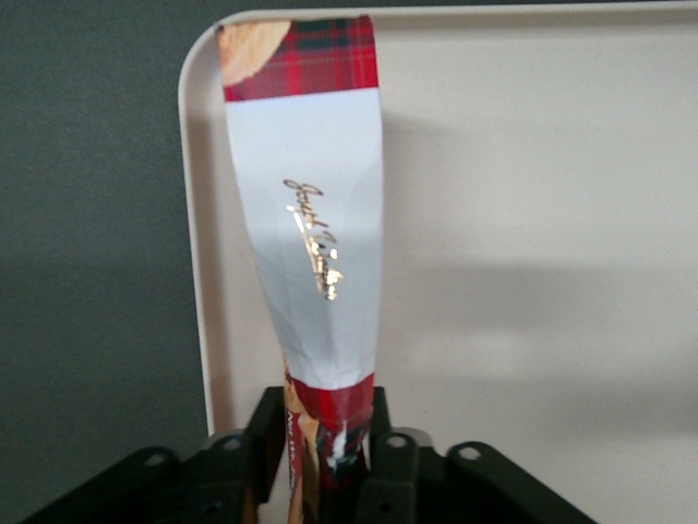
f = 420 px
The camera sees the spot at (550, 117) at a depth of 19 centimeters.
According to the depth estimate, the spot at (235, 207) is 19 centimeters from the camera.
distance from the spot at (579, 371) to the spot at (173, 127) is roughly 22 centimeters
